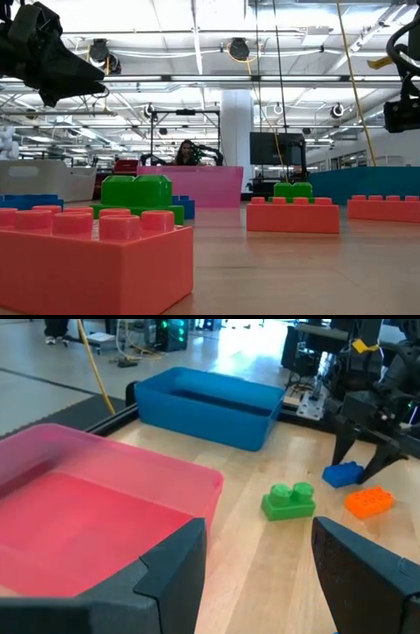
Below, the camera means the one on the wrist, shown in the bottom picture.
Operator: Would a 91 millimeters slot accommodate the orange block at (370, 501) widthwise? True or false?
Robot: true
Operator: How far away does the orange block at (370, 501) sit from the point where this was shot?
Robot: approx. 440 millimeters
Operator: dist the blue block at (342, 476) to the orange block at (370, 501)?
Robot: approx. 66 millimeters
Operator: What's your best estimate of how long the orange block at (370, 501) is?
Robot: approx. 69 millimeters
